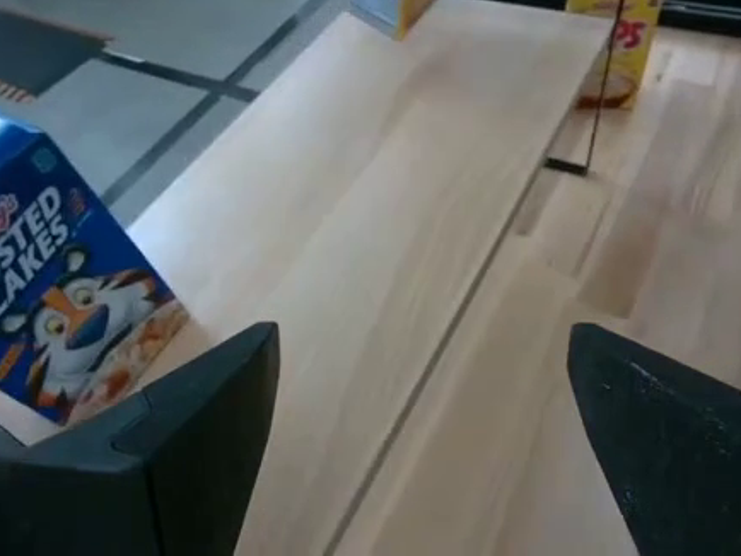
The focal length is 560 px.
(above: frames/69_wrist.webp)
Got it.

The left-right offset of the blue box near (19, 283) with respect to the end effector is 137mm left.
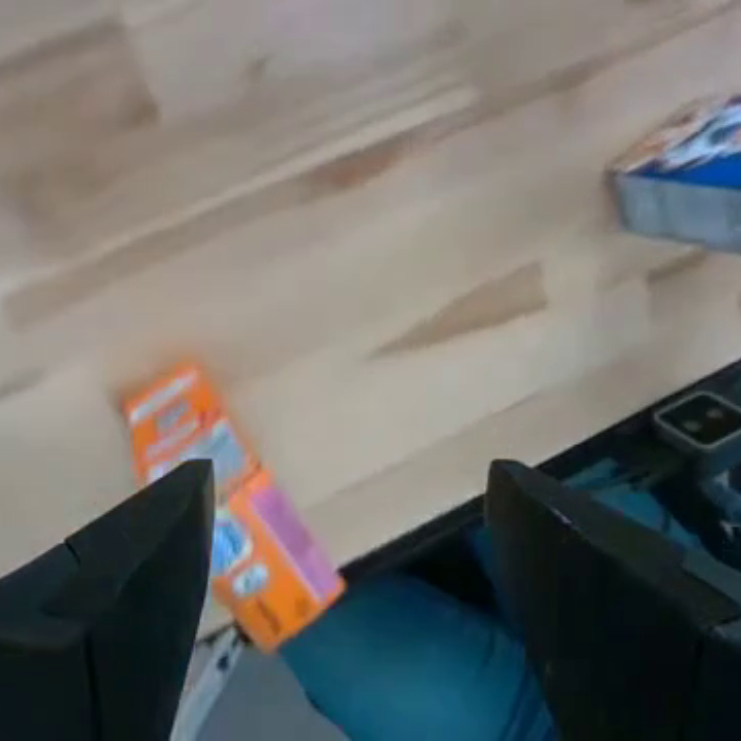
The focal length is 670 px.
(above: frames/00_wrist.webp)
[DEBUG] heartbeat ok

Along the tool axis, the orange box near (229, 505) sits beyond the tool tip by 105mm.
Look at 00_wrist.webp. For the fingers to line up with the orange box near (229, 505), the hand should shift 35mm left.
